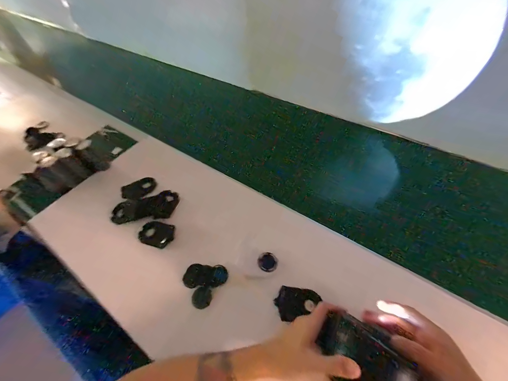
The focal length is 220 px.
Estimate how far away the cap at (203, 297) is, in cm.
42.9
